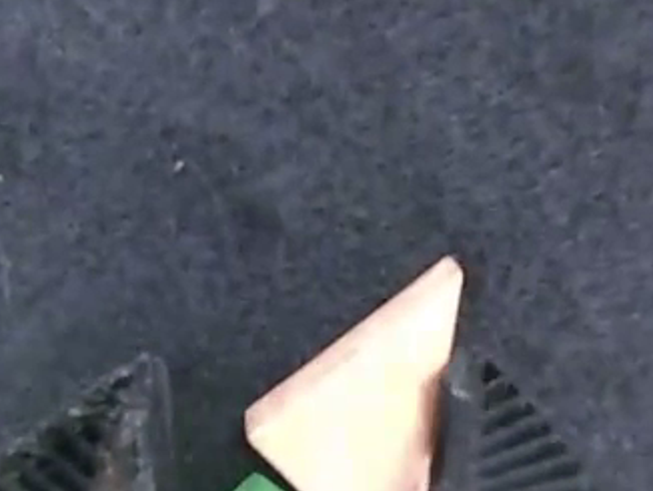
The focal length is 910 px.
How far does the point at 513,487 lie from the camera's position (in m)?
0.10

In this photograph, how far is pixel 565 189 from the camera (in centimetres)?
12.8

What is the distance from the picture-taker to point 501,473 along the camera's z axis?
10.4 cm

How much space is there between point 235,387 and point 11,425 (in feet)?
0.11

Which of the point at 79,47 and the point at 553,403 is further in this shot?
the point at 553,403

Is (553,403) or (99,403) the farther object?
(553,403)

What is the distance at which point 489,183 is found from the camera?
12.6cm

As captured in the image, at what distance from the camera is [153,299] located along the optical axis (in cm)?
12.5

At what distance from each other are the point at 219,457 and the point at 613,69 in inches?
3.00

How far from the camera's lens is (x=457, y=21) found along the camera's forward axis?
11.9 centimetres

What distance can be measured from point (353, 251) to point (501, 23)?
3.5cm

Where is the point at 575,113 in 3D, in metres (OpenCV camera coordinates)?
(0.032, -0.017, 0.125)

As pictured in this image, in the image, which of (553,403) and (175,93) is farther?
(553,403)

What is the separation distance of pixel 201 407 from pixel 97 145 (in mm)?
41

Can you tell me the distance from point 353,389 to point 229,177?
34 mm

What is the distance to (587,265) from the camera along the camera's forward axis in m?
0.13

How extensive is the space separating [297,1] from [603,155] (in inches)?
1.81

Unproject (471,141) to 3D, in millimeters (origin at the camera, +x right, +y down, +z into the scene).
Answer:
(19, -14, 124)

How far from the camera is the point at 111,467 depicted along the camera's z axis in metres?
0.10

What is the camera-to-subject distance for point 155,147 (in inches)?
4.67

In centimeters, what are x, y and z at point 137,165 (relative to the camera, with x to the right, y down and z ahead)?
(-2.5, -1.1, 11.9)
